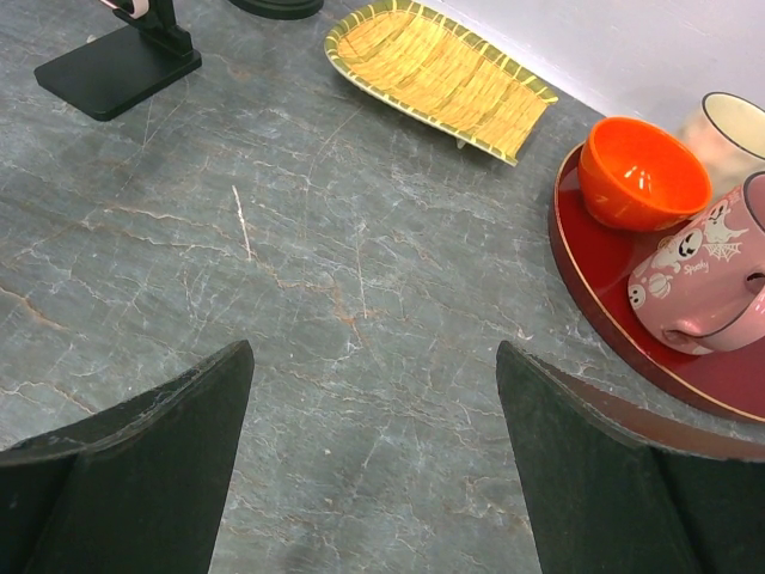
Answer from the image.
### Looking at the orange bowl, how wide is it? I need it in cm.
About 11.1 cm, judging by the image.

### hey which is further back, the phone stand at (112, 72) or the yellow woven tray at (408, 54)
Probably the yellow woven tray.

